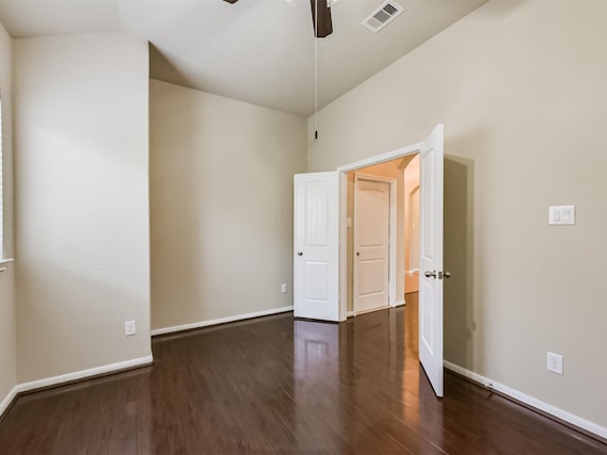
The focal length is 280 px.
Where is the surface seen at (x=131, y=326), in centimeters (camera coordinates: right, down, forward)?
(-157, 90, 254)

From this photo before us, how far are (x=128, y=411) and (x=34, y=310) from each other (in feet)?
3.74

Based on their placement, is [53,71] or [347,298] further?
[347,298]

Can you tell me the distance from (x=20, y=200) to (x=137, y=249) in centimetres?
89

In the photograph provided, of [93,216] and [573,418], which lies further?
[93,216]

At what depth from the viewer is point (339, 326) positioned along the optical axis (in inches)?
143

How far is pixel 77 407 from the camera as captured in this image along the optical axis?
1.99 metres

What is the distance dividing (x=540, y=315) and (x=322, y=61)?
2.96 meters

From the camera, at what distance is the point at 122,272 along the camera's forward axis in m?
2.50

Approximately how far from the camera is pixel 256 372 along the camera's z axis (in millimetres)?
2469

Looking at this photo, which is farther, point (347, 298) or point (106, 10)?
point (347, 298)

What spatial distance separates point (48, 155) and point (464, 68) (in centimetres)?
350

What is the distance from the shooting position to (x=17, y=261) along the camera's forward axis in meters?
2.15

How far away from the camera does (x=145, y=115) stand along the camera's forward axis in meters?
2.59

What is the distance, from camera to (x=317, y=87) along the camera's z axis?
3569 mm

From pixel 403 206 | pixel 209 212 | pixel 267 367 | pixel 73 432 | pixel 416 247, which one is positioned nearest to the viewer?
pixel 73 432

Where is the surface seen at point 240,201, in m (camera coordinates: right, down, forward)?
(-0.87, -0.35, 3.87)

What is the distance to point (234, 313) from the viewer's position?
3.80 meters

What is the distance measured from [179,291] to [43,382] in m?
1.40

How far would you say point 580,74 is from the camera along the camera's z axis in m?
1.79

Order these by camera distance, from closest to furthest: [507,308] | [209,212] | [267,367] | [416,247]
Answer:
[507,308], [267,367], [209,212], [416,247]

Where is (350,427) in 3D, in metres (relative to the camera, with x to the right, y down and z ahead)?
(0.30, 1.27, 1.79)

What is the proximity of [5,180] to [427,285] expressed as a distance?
340 centimetres
